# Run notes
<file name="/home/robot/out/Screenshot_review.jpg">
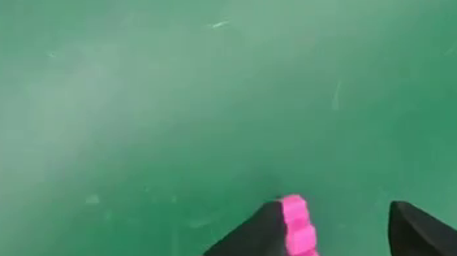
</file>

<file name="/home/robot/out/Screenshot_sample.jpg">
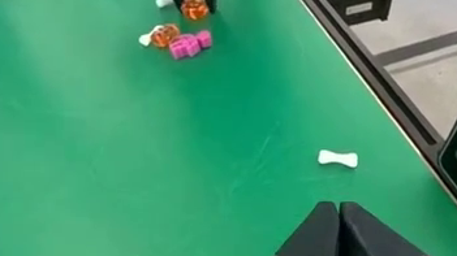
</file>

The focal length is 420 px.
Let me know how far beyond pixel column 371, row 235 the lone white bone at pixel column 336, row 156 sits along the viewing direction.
Estimated 19.2 centimetres.

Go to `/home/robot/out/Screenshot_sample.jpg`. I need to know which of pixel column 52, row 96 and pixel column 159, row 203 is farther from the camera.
Pixel column 52, row 96 is farther.

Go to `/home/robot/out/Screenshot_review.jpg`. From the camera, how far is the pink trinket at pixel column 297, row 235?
About 17.1 centimetres.

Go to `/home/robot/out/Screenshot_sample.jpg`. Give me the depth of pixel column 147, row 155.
Maybe 29.2 centimetres.

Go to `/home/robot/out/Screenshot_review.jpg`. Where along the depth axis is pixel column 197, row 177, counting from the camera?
About 17.2 centimetres from the camera.

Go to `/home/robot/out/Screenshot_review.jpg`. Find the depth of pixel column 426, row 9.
Close to 20.4 centimetres.

